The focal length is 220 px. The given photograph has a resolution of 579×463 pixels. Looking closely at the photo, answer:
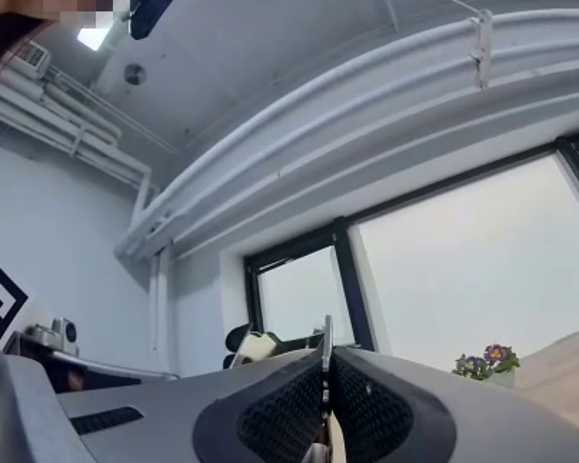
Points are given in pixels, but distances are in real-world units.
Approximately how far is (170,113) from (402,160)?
2.386 m

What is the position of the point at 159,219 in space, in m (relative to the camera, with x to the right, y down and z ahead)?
(-0.985, -0.097, 1.559)

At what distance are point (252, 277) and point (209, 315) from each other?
46.1 cm

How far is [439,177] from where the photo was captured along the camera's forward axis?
1.131 meters

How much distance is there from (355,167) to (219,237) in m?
1.229

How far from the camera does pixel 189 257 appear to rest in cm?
203.6

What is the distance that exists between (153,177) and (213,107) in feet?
3.378

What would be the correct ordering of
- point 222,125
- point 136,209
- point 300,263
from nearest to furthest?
1. point 300,263
2. point 136,209
3. point 222,125

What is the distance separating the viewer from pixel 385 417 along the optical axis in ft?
0.200

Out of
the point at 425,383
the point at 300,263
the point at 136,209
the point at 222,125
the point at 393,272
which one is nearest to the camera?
the point at 425,383

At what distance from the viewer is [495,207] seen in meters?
0.952

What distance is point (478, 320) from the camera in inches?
33.80

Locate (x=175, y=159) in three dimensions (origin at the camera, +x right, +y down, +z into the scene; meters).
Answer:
(-1.471, -0.914, 2.616)

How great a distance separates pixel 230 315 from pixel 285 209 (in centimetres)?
89.2

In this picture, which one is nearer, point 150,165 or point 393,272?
point 393,272

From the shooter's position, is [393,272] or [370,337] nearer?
[370,337]

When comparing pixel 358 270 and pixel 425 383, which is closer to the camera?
pixel 425 383

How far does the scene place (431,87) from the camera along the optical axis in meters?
0.792

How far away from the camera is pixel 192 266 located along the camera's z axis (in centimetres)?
196.1

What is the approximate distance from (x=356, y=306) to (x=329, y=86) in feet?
3.898

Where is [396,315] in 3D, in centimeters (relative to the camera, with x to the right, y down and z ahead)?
(65.2, 52.1, 116.3)

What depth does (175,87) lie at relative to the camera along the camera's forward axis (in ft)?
6.228

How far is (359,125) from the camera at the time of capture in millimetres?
1011
